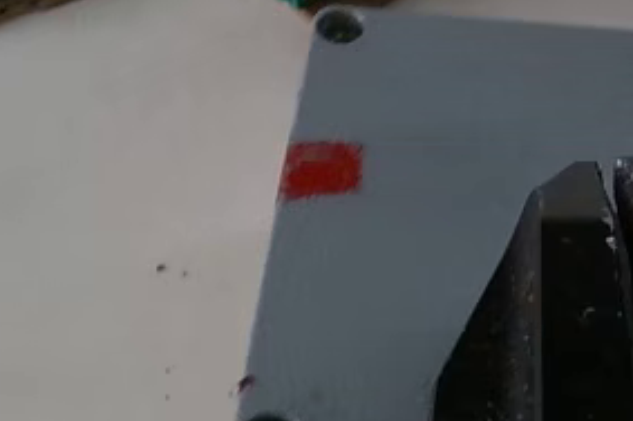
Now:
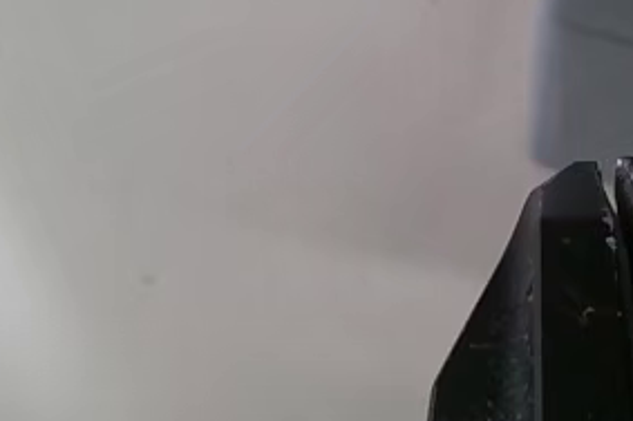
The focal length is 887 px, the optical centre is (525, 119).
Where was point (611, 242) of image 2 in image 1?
on the gripper
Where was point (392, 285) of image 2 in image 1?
out of view
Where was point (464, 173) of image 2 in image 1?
out of view
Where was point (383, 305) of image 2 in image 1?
out of view
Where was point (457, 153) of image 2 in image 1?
out of view
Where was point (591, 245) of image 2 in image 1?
on the gripper
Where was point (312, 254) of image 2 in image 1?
out of view
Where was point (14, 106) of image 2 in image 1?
out of view
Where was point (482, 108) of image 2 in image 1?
out of view
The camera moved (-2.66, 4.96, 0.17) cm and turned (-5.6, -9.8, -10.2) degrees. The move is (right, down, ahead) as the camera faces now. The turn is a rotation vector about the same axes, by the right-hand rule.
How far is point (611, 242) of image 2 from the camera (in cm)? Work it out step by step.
In image 1: it moves with the camera, so can't triangulate
Depth by eye: about 7.6 cm
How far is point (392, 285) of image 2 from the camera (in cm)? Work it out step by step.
In image 1: out of view, so can't triangulate
Depth by eye: about 14.4 cm
